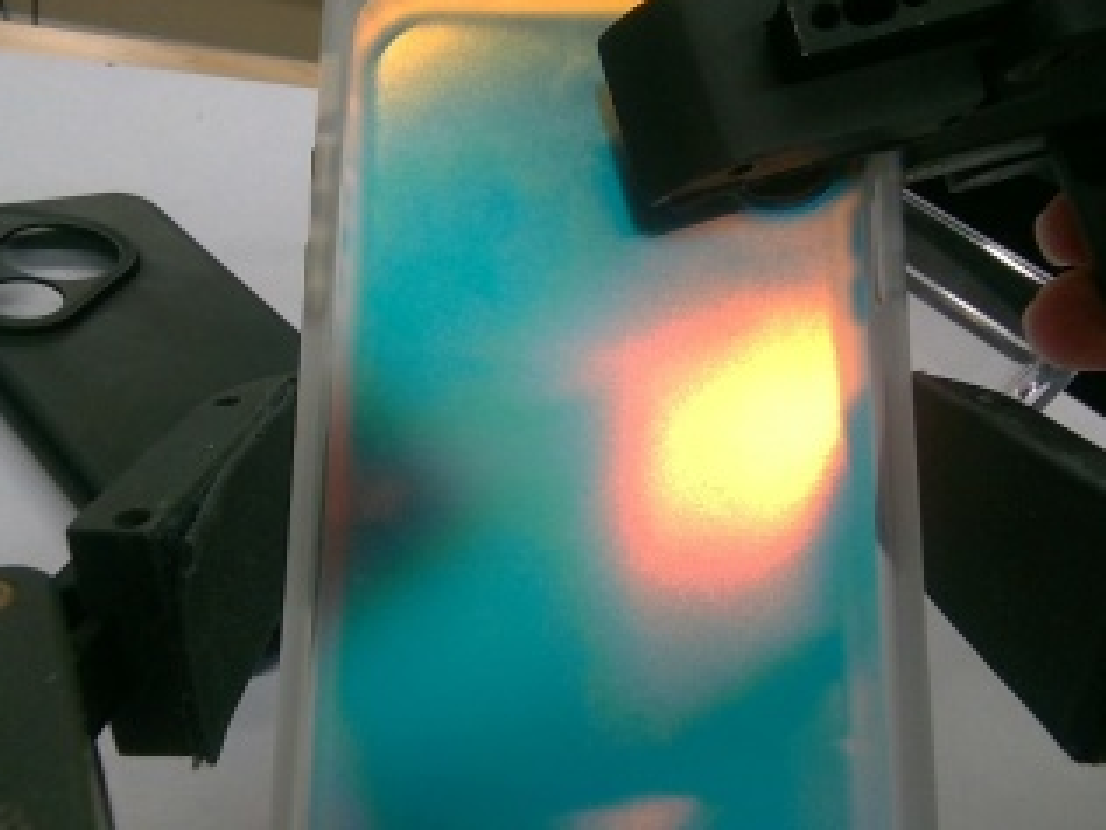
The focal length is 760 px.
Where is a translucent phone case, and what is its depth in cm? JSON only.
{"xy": [603, 642], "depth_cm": 7.7}
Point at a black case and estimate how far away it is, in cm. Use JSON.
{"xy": [148, 330], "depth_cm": 19.9}
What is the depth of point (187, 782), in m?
0.129
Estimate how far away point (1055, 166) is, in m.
0.123
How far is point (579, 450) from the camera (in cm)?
8.1
